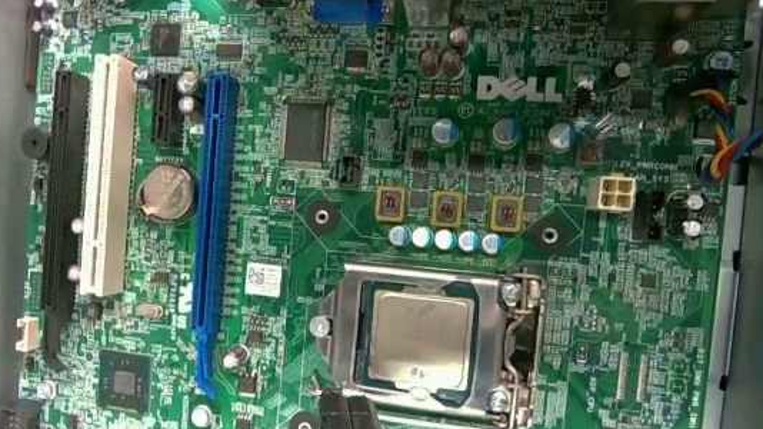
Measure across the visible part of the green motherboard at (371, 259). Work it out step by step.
Real size ≈ 20.1 cm
Endpoints: (125, 247), (717, 278)
Apparent size = √((717 - 125)² + (278 - 247)²) = 593 px
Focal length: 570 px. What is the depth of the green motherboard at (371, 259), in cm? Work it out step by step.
Distance from the camera = focal length × real size / apparent size = 570 × 20.1 / 593 = 19.3 cm
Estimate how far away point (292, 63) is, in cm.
20.0
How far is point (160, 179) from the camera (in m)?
0.206
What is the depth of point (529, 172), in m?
0.183
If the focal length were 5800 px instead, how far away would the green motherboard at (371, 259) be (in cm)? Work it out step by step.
Distance from the camera = focal length × real size / apparent size = 5800 × 20.1 / 593 = 196.6 cm
